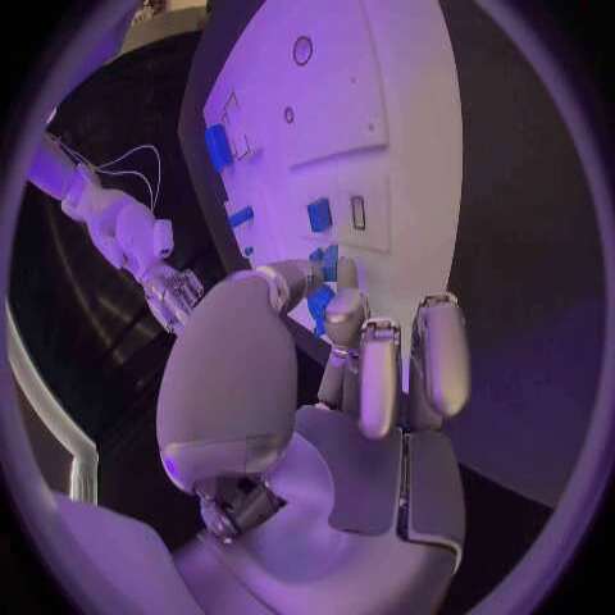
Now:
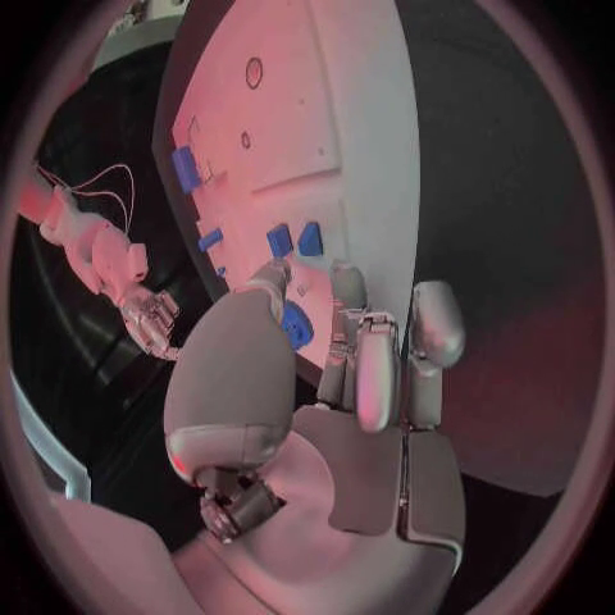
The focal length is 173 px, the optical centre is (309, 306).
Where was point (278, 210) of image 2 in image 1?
[319, 185]
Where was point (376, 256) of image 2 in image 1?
[417, 235]
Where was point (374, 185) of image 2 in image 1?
[420, 164]
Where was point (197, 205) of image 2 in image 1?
[226, 185]
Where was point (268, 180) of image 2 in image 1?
[311, 154]
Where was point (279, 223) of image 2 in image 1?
[319, 198]
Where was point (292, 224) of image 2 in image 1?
[333, 199]
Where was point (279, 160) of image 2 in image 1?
[325, 135]
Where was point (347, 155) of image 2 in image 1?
[395, 134]
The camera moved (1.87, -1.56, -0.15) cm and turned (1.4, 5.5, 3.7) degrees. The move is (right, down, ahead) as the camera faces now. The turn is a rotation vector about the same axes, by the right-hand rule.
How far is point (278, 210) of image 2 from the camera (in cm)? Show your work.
In image 1: (319, 185)
Lens distortion: too large to triangulate
Depth ≈ 15.4 cm
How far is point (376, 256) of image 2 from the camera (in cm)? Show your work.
In image 1: (417, 235)
Lens distortion: too large to triangulate
Depth ≈ 12.3 cm
